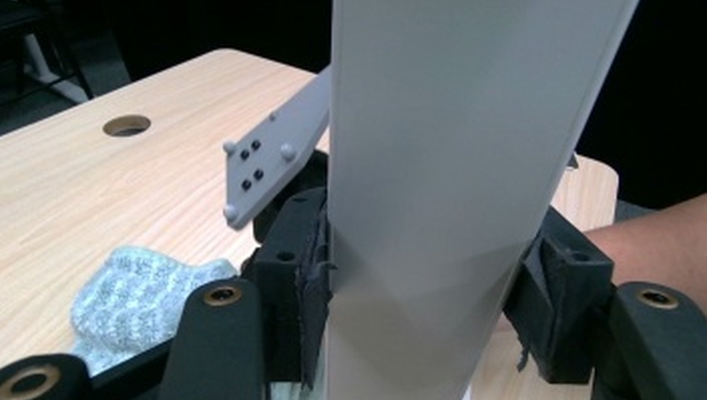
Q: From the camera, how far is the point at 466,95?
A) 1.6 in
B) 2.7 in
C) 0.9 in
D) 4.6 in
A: B) 2.7 in
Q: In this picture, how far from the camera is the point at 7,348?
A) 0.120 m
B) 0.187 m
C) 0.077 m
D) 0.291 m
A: D) 0.291 m
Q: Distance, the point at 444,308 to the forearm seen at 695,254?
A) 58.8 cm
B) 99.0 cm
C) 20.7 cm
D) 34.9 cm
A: C) 20.7 cm
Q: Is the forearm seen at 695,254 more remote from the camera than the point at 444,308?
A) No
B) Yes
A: B) Yes
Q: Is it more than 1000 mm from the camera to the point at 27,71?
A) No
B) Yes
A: B) Yes
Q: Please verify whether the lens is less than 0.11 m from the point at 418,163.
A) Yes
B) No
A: A) Yes
